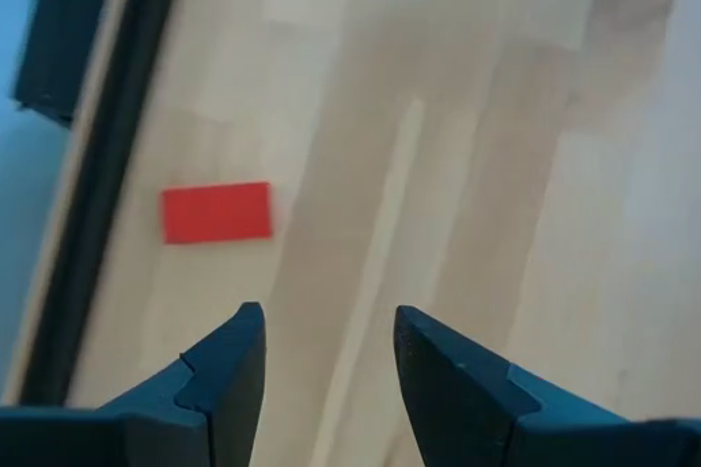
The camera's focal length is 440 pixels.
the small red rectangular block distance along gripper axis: 140mm
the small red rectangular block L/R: Left
